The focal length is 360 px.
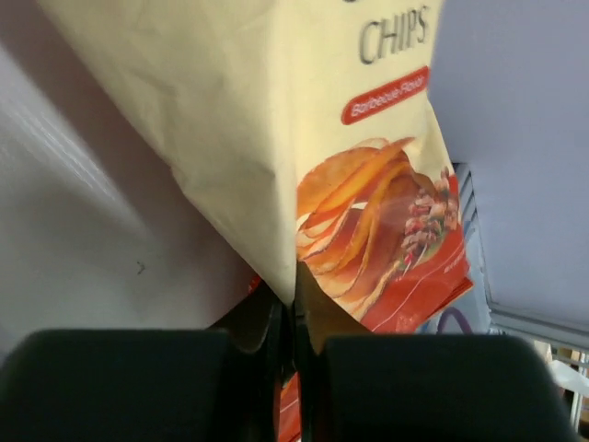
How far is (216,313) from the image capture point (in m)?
0.164

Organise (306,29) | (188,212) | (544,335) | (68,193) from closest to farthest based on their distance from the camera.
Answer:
(306,29) < (68,193) < (188,212) < (544,335)

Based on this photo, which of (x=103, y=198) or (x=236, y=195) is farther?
(x=103, y=198)

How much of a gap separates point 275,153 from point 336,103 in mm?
31

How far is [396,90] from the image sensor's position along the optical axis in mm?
121

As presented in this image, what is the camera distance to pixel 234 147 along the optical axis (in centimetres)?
8.7

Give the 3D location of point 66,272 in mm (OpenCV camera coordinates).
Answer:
(-75, 16, 116)

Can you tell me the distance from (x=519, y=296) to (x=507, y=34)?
391 millimetres

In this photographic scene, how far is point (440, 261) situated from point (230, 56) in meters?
0.165

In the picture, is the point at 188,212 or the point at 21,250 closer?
the point at 21,250

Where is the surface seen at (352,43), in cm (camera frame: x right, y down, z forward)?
(1.6, -5.0, 9.9)

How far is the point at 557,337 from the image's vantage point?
51.2 centimetres

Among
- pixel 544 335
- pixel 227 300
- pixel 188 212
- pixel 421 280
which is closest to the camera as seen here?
pixel 188 212

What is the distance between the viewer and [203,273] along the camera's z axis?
15.6 cm

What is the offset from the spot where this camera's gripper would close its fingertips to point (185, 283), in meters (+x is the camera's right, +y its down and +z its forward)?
(-0.044, 0.005, 0.001)

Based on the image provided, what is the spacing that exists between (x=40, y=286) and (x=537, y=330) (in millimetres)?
621

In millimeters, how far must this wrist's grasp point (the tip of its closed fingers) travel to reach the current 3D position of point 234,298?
39

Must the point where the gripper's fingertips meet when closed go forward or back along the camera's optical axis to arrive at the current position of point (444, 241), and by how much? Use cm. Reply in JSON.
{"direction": "forward", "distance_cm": 4.9}

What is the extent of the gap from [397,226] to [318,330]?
0.103 m

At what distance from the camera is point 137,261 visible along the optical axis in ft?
0.439

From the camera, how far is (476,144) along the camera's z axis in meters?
0.379

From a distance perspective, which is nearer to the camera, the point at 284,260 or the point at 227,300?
the point at 284,260

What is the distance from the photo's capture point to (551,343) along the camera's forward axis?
52.1 cm

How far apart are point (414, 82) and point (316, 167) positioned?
0.157 feet

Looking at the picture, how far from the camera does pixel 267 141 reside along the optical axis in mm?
86

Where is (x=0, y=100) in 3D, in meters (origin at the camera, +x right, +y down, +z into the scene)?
(-0.083, -0.035, 0.100)

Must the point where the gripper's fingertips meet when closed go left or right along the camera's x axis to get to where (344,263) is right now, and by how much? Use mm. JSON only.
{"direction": "right", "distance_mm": 23}
